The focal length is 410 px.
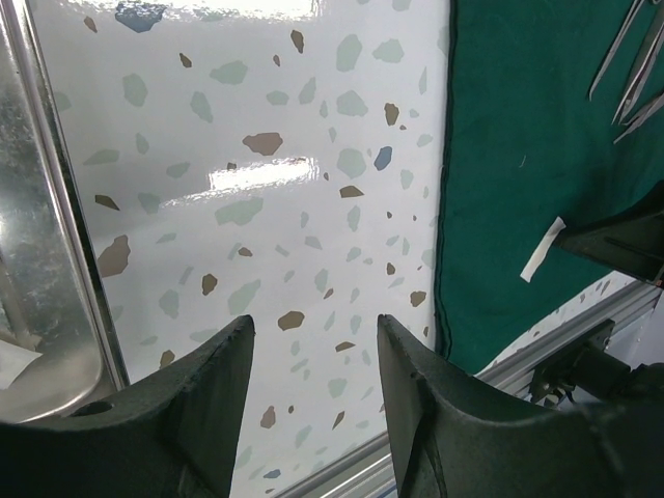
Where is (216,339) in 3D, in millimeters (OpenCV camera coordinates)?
(-35, 25, 117)

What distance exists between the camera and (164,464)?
2.62 inches

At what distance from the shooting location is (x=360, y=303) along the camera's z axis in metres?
0.291

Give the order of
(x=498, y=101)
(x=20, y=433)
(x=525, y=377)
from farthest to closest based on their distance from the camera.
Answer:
(x=525, y=377) > (x=498, y=101) > (x=20, y=433)

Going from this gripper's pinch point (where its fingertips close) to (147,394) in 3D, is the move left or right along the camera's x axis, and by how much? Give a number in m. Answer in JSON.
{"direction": "left", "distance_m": 0.029}

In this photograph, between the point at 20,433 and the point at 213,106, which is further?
the point at 213,106

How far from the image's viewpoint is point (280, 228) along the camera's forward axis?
227 millimetres

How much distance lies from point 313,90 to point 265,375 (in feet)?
0.583

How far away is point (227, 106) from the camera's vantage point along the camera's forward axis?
18.5 centimetres

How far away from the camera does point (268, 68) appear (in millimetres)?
188

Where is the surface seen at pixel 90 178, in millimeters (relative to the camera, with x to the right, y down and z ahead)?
(-102, -30, 166)

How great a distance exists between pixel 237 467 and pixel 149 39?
0.271m

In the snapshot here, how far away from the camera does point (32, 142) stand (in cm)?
15.0

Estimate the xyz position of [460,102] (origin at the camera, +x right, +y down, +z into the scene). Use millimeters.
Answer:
(78, -97, 259)

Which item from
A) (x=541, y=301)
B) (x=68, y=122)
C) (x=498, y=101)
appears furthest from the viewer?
(x=541, y=301)

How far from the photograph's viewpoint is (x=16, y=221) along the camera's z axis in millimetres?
156

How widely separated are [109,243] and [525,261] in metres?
0.362

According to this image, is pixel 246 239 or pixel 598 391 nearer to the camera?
pixel 246 239

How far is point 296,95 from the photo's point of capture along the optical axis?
201 millimetres

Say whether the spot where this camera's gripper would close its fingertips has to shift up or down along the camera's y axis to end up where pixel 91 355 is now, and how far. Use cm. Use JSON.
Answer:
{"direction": "down", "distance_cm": 2.5}

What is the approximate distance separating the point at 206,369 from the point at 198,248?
0.400 feet

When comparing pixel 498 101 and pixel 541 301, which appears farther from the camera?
pixel 541 301

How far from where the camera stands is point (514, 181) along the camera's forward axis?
331mm

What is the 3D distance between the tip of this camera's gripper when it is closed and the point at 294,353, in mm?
134

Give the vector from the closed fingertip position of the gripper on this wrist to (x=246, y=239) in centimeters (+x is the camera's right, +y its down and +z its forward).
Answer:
(-4.2, -3.2, 7.0)

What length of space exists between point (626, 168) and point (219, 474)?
512mm

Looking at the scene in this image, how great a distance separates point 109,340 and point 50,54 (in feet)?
0.415
